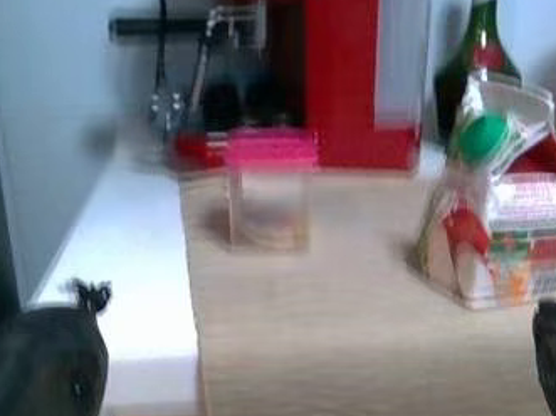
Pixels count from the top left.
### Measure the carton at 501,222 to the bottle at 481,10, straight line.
Around 49.8 cm, point to point.

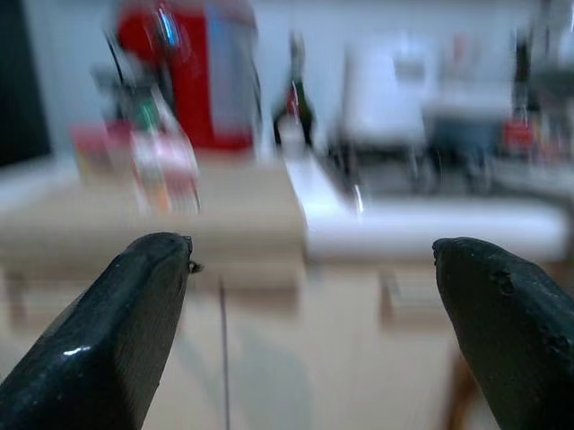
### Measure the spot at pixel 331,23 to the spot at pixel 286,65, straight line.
Around 14.2 cm, point to point.

